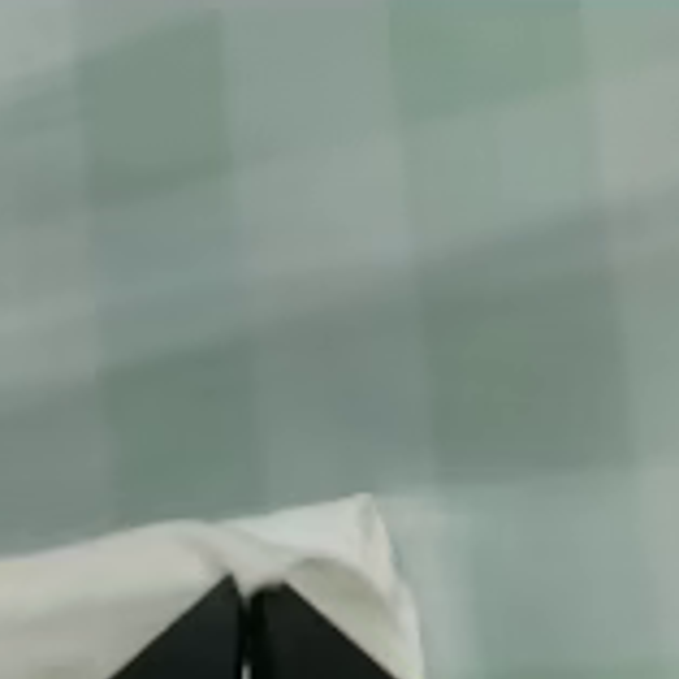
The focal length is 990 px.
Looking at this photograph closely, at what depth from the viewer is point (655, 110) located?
8.20 inches

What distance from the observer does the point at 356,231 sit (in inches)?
8.80

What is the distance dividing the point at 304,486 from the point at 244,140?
0.082 m

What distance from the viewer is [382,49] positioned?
0.742 feet

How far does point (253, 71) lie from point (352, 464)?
9.4 centimetres

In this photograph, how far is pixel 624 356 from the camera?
20.5cm

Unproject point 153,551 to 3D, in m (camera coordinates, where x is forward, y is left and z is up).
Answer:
(0.230, 0.044, -0.050)

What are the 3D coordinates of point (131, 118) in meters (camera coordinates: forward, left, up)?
(0.243, 0.051, 0.054)

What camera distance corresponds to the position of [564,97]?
21.4 cm

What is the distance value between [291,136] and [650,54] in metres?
0.076

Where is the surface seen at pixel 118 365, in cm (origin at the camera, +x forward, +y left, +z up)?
(23.7, 5.3, -0.6)

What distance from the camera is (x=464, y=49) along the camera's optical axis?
0.221m

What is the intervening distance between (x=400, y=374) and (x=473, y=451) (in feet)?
0.075

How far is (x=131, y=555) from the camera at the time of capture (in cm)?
23.2

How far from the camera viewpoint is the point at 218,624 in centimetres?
16.1

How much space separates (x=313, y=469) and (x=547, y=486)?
5.0cm

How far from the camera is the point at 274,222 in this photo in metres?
0.229
